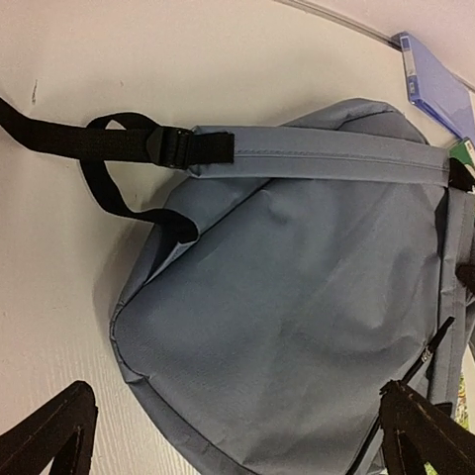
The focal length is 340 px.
In this wrist camera shot, should the black strap at pixel (x=102, y=139) be moved to the right or to the left to line up with the gripper?

Right.

In this image, which way should the gripper move vertically to get farther from the black strap at pixel (x=102, y=139)? Answer up or down.

Down.

For the bag at pixel (x=310, y=287) to reach the black strap at pixel (x=102, y=139), which vertical direction in the image does it need to move?

Up.

Answer right or left: which side of the gripper is the bag at pixel (x=310, y=287) on in the image?

Right.

